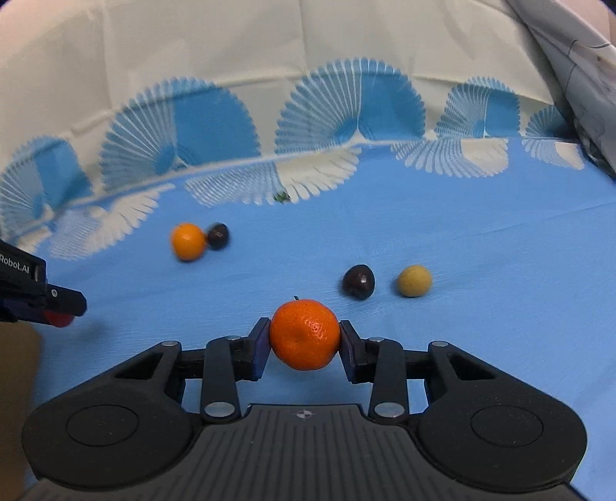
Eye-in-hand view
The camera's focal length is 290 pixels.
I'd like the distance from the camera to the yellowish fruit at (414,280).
22.0 cm
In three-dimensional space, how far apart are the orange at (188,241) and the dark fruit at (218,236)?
3.3 cm
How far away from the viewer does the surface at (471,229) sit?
28.0 cm
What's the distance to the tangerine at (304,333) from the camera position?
12.0 cm
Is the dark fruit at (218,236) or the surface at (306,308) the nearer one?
the surface at (306,308)
